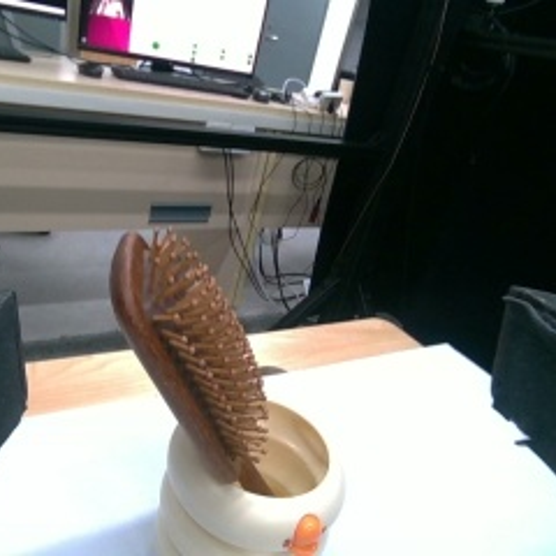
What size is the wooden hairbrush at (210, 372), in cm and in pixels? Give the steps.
True size: about 12.1 cm
Endpoints: (126, 236), (261, 455)
Size in pixels = sqrt((261 - 126)^2 + (455 - 236)^2) = 257 px
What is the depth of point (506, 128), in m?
1.31
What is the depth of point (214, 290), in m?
0.23
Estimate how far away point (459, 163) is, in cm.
143.3
